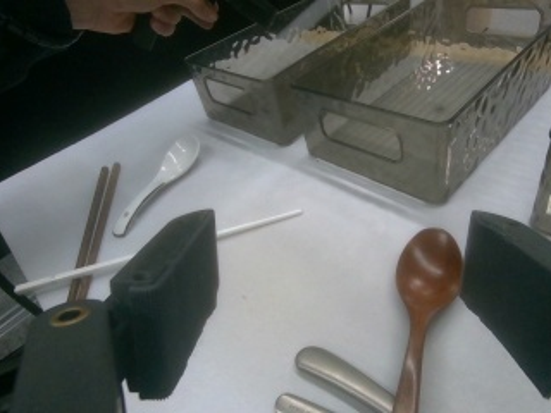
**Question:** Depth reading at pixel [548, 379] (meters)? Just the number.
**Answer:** 0.066

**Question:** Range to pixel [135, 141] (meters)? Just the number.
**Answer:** 0.498

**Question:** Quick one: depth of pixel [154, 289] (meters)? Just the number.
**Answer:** 0.065

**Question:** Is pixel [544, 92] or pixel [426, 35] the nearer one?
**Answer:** pixel [544, 92]

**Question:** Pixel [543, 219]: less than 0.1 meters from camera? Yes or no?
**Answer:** No.

